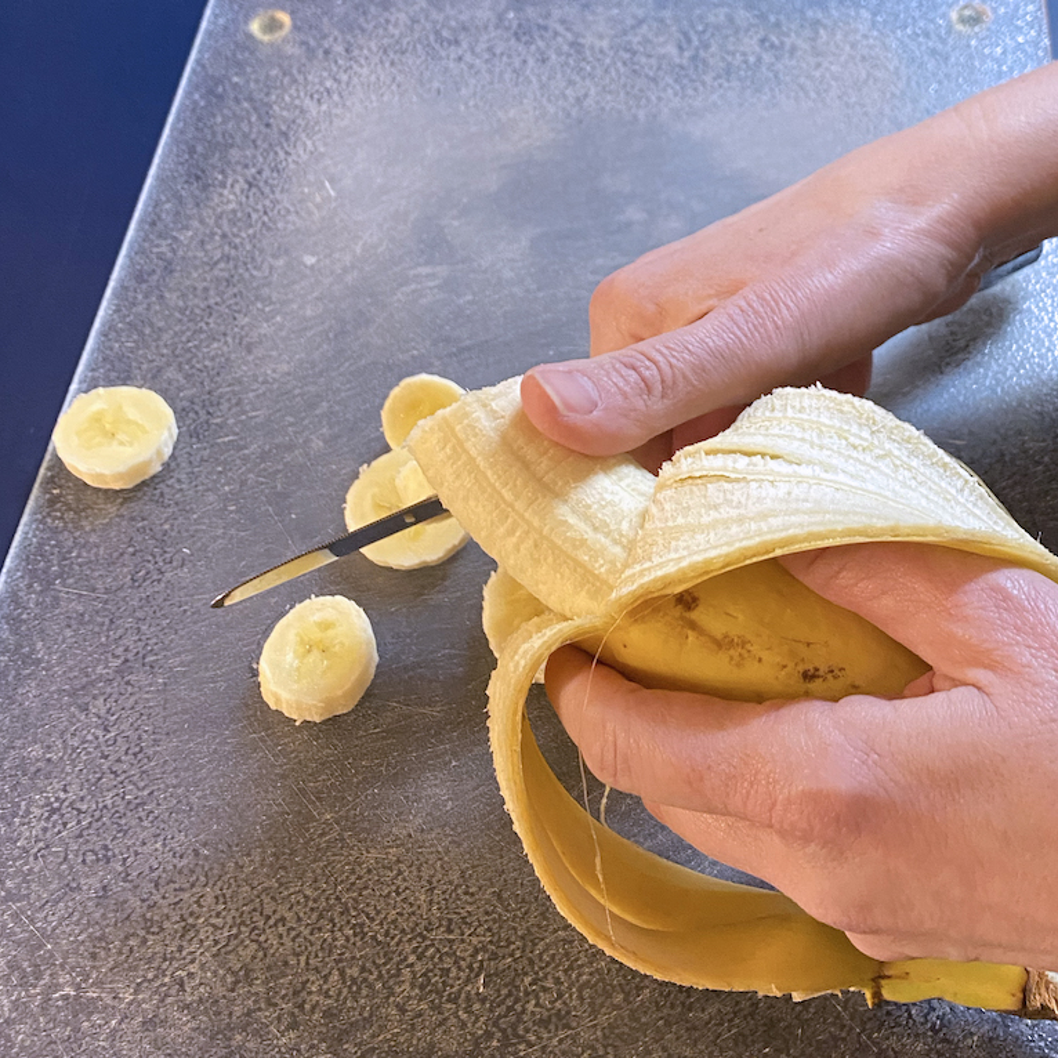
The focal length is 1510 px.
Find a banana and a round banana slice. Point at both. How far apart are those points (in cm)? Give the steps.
Banana: at (713, 638), depth ≈ 29.5 cm
Round banana slice: at (318, 659), depth ≈ 37.6 cm
Gap across the image ≈ 9.3 cm
Depth gap = 37.6 − 29.5 = 8.1 cm
Distance = √(gap across the image² + depth gap²) = √(9.3² + 8.1²) = 12.3 cm
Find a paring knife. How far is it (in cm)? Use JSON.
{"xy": [438, 507], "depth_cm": 35.5}
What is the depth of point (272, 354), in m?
0.441
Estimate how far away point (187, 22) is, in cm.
49.7
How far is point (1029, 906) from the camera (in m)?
0.276
